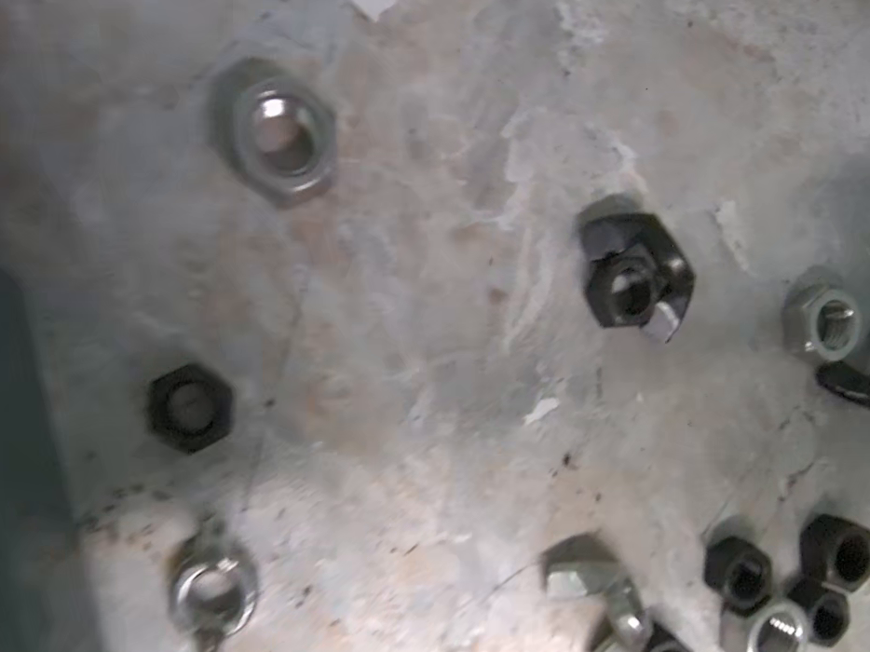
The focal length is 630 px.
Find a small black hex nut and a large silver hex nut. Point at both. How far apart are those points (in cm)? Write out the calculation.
Small black hex nut: pixel (191, 394), depth ≈ 14.9 cm
Large silver hex nut: pixel (272, 118), depth ≈ 14.9 cm
Gap across the image ≈ 6.4 cm
Depth gap = 14.9 - 14.9 = 0.0 cm
Total distance = sqrt(gap across the image^2 + depth gap^2) = sqrt(6.4^2 + 0.0^2) = 6.4 cm
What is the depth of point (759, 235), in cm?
19.7
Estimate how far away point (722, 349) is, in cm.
19.6
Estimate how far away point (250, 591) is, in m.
0.158
